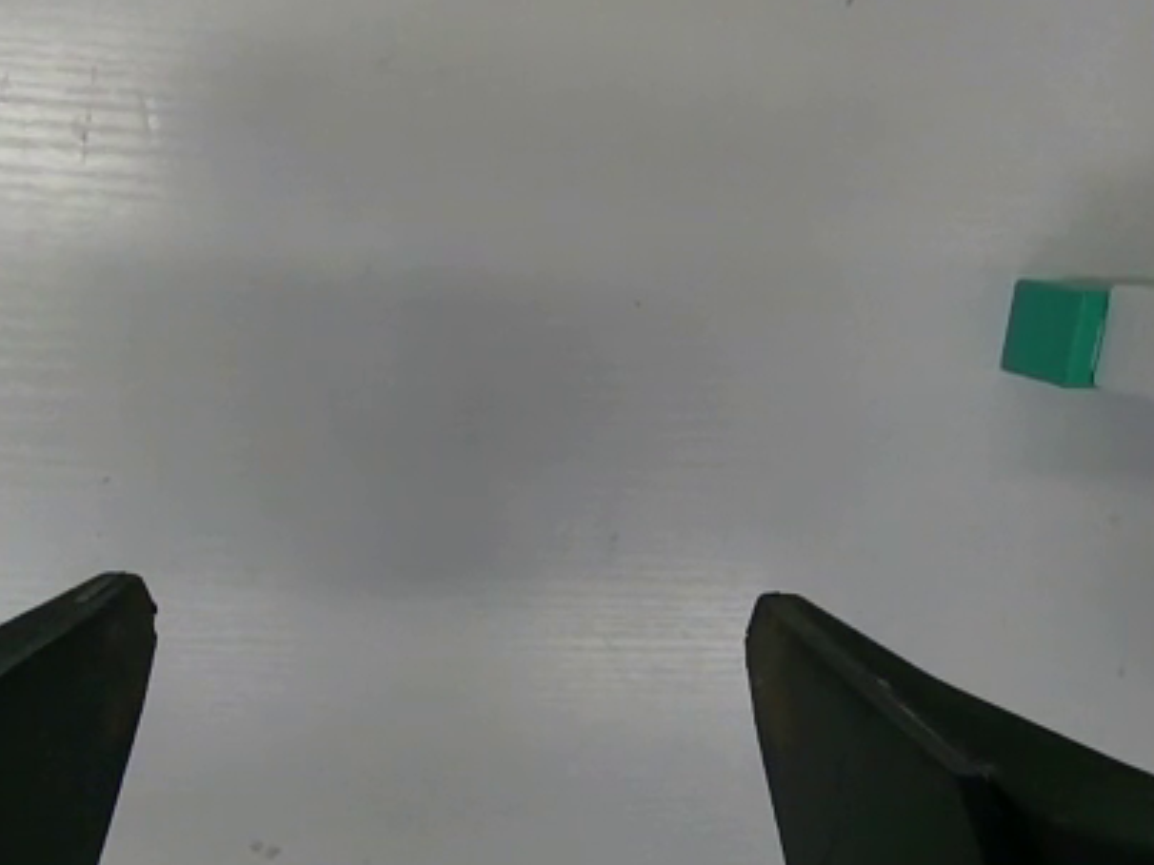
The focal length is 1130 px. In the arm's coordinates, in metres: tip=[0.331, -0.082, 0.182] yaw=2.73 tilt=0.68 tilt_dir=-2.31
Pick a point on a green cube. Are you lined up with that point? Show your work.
Green cube: at (1055, 315)
Where the gripper would land if it went straight down: (312, 399)
Error right in the image ≈ 0.222 m
Error up in the image ≈ 0.022 m
Image right, in the arm's axes = (cos(yaw), sin(yaw)) = (cos(2.73), sin(2.73)) = (-0.916, 0.400)
Image up, in the arm's axes = (-sin(yaw), cos(yaw)) = (-0.400, -0.916)
Move = error right × image right + error up × image up = 0.222 × (-0.916, 0.400) + 0.022 × (-0.400, -0.916) = (-0.212, 0.069) m
Target = tip + move = (0.331, -0.082) + (-0.212, 0.069) = (0.119, -0.013) m
Distance to move = √((-0.212)² + 0.069²) = 0.223 m
Lined up (within 0.02 m)? 0.223 ≥ 0.02, so no
